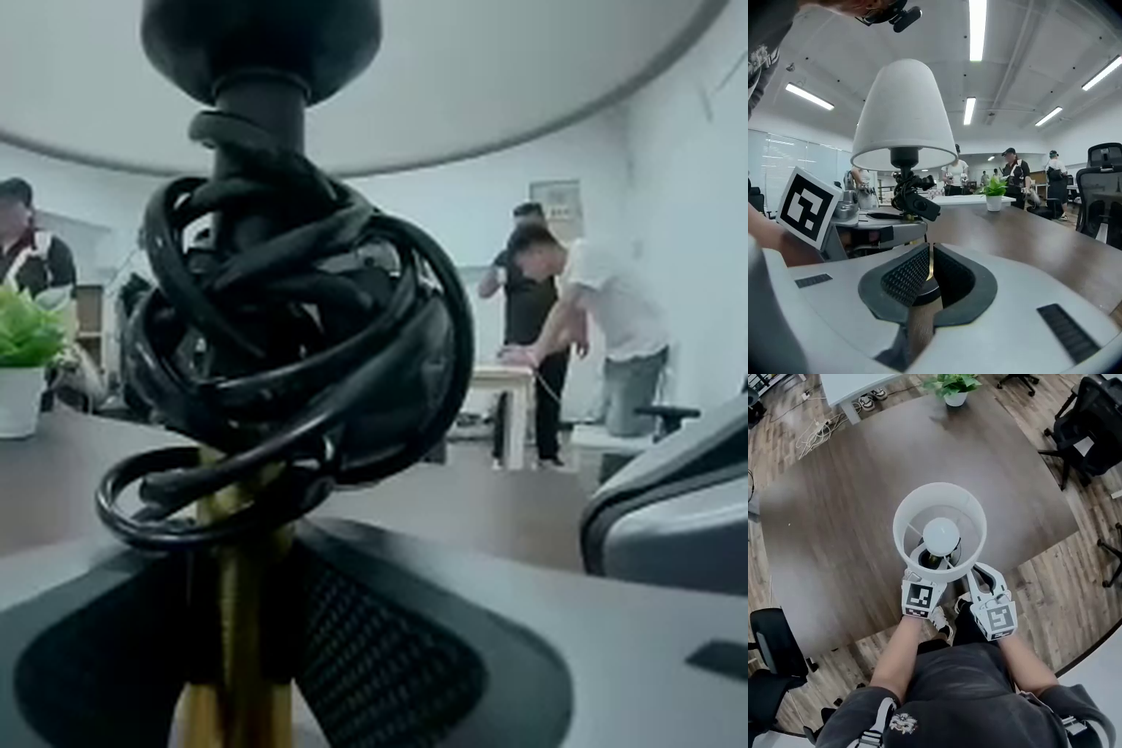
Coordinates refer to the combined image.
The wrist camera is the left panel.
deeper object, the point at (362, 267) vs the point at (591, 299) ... the point at (591, 299)
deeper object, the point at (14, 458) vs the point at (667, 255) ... the point at (667, 255)
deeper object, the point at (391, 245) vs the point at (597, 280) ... the point at (597, 280)
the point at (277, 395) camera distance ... 8 centimeters
